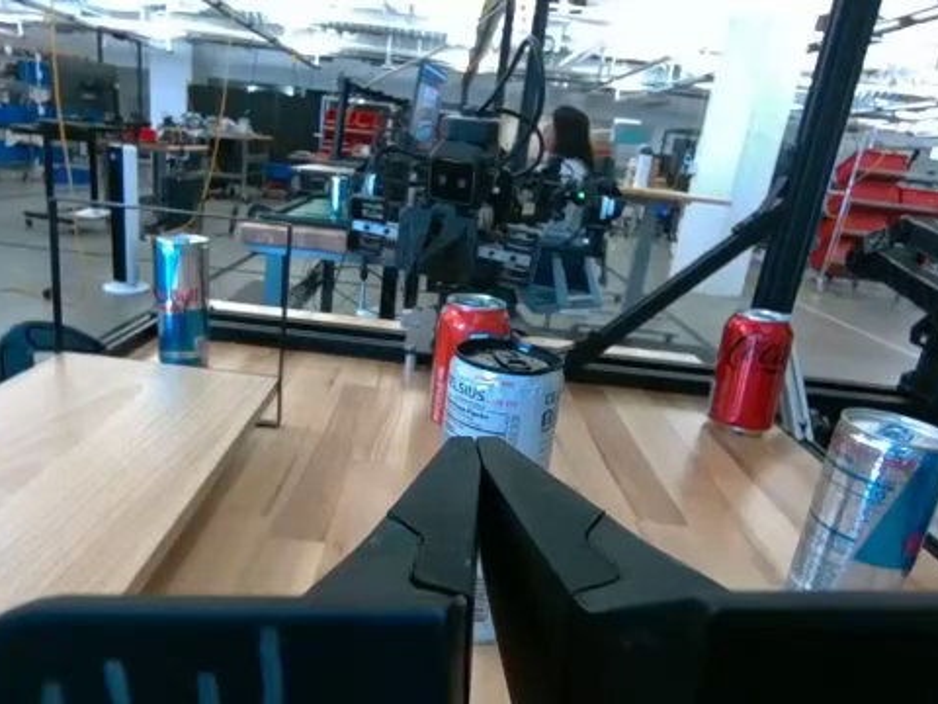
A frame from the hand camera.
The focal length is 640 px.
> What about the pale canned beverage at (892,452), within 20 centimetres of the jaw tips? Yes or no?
no
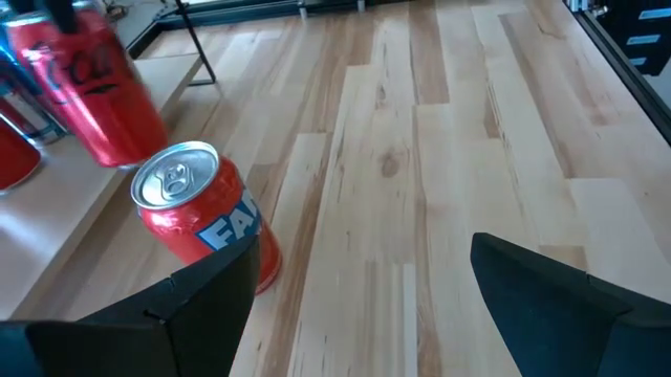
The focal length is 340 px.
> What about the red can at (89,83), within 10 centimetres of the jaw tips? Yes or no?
no
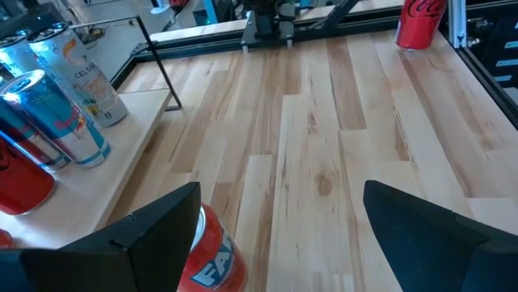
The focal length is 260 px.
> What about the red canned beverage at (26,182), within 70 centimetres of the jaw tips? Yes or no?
yes
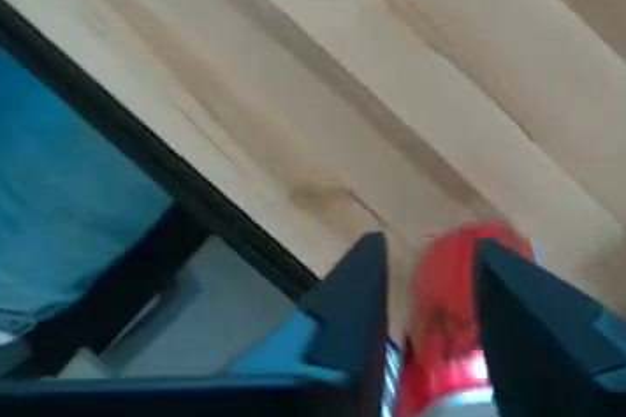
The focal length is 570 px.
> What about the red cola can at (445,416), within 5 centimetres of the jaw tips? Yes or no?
no
